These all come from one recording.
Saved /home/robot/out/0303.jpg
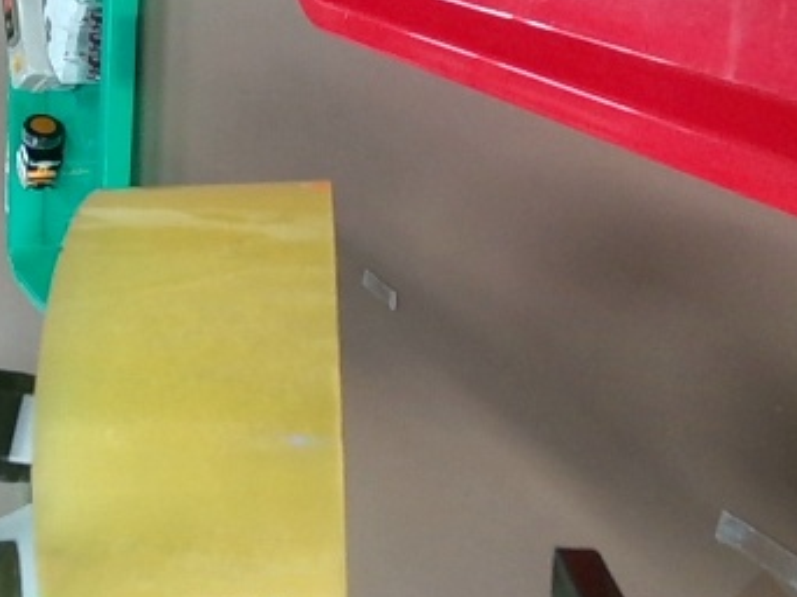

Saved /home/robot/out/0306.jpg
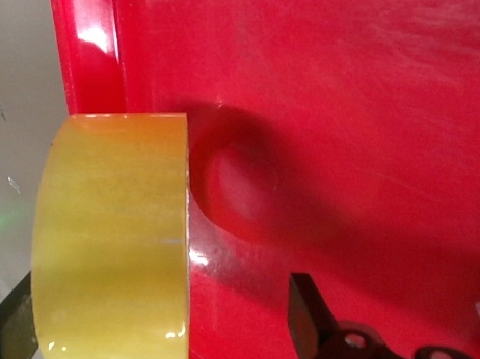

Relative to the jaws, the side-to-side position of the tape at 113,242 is 16 mm to the left.
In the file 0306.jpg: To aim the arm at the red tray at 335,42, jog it 58 mm to the right and 95 mm up.
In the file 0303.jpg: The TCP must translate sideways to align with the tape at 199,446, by 16 mm to the left.
